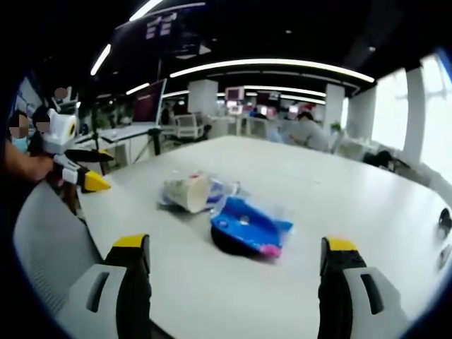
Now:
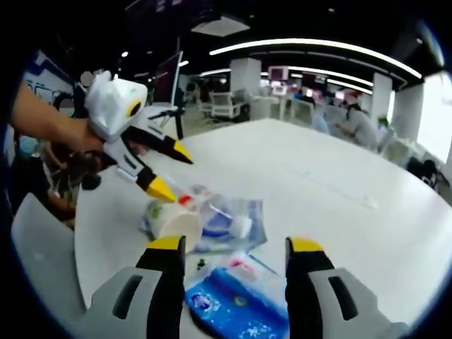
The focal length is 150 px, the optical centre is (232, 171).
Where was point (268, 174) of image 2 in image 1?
[237, 170]
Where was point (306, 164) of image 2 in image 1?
[263, 163]
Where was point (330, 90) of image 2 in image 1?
[284, 105]
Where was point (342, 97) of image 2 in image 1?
[295, 111]
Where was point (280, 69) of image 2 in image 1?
[236, 90]
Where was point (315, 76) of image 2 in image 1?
[269, 94]
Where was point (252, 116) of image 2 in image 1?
[210, 136]
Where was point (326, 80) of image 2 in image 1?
[280, 96]
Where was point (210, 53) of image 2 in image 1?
[170, 75]
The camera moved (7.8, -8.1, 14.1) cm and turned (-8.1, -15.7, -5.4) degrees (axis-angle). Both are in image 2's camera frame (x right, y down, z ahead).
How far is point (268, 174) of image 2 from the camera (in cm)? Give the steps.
Same point in image 1: (237, 170)
Lens distortion: small
With the camera's turn undone = (237, 170) rotated by (8.1, 15.7, 5.4) degrees = (281, 150)
Disparity in y = 150 - 174 = -24 px
Pixels from centre = 150 - 171 = -21 px
Depth = (focal length * move down - pixels from centre * move ahead) / disparity = (150 * (-8.1) - (-21) * 14.1) / (-24) = (-1215 - (-296.1)) / (-24) = -918.9 / (-24) = 38.3 cm
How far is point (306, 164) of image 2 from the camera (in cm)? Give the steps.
Same point in image 1: (263, 163)
Lens distortion: too large to triangulate
Depth by eye: about 43.5 cm
